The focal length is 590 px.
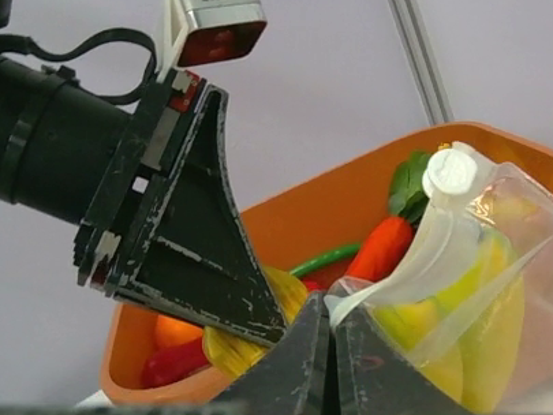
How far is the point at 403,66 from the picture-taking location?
3.072 feet

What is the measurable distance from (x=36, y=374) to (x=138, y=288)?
62.8cm

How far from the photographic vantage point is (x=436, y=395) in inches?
3.20

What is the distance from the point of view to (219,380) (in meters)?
0.38

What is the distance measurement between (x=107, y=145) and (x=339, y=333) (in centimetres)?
17.0

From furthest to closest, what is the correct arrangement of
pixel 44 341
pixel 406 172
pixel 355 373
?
pixel 44 341 → pixel 406 172 → pixel 355 373

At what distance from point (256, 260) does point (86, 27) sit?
0.58 metres

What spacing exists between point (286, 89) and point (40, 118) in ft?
2.10

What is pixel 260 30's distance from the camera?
0.29 meters

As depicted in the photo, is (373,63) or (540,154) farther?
(373,63)

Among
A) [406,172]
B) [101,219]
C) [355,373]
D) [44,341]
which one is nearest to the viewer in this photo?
[355,373]

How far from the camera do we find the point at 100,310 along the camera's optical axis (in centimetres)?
80.3

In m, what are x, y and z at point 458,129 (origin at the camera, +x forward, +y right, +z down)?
(0.591, 0.186, -0.082)

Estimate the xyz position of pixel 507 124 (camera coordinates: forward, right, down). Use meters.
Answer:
(0.811, 0.328, -0.119)

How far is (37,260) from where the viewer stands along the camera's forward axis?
0.76 m

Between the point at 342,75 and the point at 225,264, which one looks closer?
the point at 225,264

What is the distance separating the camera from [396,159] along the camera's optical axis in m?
0.63

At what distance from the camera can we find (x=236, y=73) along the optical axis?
0.83 m

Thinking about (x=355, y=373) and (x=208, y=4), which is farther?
(x=208, y=4)

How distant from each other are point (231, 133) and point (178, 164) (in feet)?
1.92

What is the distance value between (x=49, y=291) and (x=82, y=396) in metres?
0.16

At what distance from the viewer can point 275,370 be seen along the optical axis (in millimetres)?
92

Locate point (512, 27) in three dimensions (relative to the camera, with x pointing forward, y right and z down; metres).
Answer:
(0.716, 0.295, -0.226)
